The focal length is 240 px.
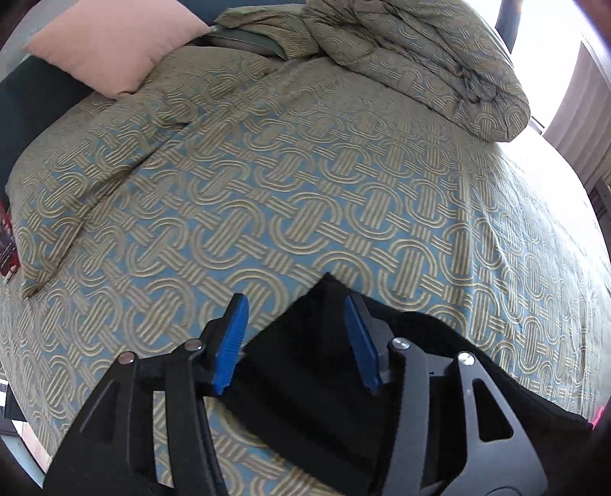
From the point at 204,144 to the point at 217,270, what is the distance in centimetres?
18.7

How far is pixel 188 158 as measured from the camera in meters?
0.274

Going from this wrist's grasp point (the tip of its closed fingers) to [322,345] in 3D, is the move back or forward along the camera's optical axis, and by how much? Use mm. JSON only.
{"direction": "forward", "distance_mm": 38}

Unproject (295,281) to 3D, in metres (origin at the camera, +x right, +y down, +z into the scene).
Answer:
(0.000, 0.035, 0.203)

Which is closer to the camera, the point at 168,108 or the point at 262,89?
the point at 168,108

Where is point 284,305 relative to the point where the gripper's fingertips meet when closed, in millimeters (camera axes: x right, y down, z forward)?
(-9, 19, 61)

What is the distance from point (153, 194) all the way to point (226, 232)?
0.118m

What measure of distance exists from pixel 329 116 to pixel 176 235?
11.28 inches

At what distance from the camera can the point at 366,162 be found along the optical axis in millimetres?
283

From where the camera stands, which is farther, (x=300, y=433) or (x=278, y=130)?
(x=278, y=130)

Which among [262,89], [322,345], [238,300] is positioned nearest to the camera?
[238,300]

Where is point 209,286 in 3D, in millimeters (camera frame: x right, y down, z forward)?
(-76, 40, 196)

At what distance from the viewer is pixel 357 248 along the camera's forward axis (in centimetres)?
22.1

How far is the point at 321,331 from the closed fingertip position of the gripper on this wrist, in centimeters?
6.0

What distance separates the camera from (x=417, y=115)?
363 mm

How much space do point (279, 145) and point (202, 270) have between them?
0.187m

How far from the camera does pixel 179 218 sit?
0.755 ft

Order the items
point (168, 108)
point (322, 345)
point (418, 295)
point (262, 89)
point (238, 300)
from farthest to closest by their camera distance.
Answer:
point (262, 89) > point (168, 108) > point (418, 295) > point (322, 345) > point (238, 300)

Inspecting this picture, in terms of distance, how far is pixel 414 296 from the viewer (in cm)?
19.7

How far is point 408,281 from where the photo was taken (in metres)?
0.204

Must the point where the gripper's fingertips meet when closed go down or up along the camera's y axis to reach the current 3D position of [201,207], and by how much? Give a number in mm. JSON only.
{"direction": "up", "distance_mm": 72}

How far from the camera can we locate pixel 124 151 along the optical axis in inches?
9.81

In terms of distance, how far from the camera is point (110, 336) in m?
0.159

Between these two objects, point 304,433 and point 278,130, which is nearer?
point 304,433

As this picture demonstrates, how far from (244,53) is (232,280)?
1.514ft

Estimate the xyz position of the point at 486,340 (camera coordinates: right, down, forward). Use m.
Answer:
(0.201, 0.105, 0.170)

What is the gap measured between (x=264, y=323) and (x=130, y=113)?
0.372 meters
